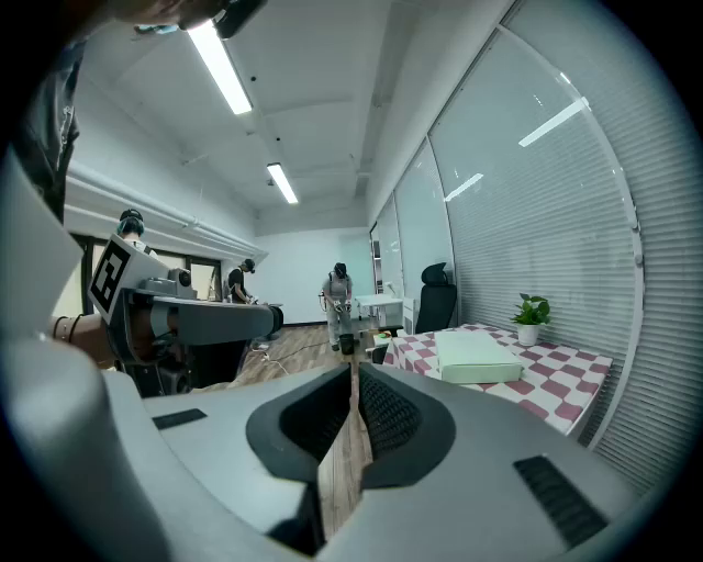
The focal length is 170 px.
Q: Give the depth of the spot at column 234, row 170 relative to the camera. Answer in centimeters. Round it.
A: 246
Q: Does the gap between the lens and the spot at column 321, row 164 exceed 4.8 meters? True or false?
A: False
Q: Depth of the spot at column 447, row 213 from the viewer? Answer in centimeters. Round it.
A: 118
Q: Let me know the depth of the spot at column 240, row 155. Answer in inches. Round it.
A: 84
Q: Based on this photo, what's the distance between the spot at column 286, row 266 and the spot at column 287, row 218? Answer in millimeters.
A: 1321
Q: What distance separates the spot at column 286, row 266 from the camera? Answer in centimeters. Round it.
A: 421
